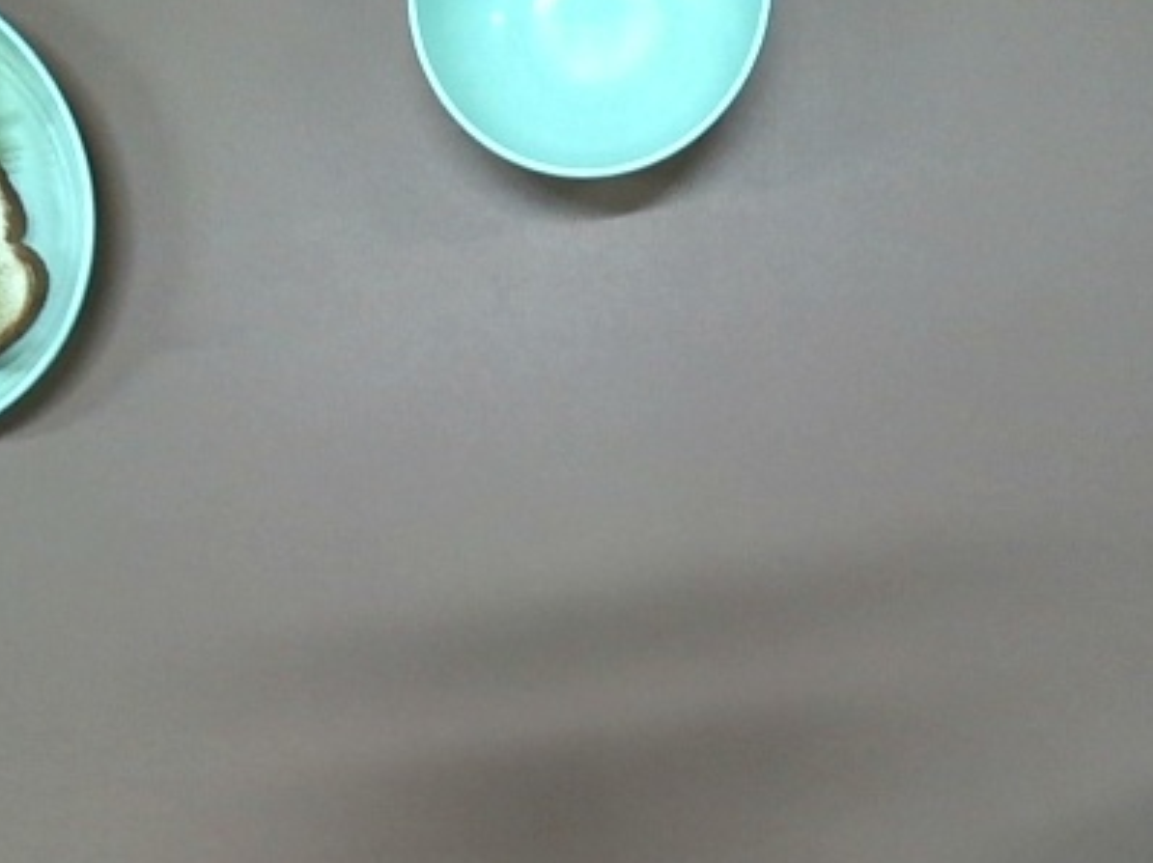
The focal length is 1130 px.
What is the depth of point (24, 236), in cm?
48.0
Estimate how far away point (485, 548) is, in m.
0.500
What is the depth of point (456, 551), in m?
0.500
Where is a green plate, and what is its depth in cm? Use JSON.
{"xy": [73, 134], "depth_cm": 45.2}
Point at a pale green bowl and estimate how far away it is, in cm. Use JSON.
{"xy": [586, 4], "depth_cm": 45.3}
